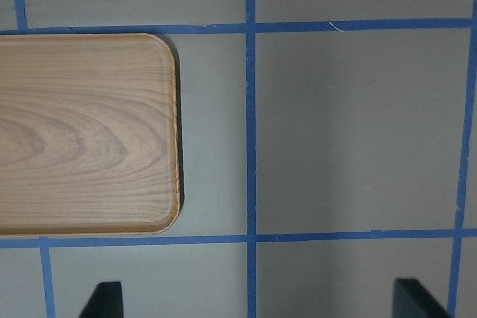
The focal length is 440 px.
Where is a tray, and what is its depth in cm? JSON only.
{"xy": [46, 135], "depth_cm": 49.2}
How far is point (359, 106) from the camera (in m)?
0.491
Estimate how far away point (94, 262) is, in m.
0.523
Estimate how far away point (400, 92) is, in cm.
48.8
